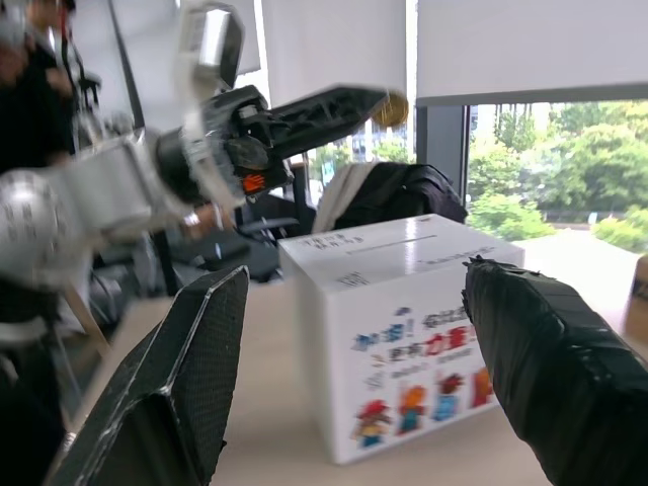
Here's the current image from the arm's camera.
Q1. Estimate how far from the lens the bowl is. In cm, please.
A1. No bowl in view

Q2. Locate a shiny gold coin and estimate the distance from the camera (cm).
A2. (390, 109), 24.7 centimeters

Q3. Determine the distance from the point at (69, 216) to the point at (183, 57). In cm, please.
A3. 11.6 centimeters

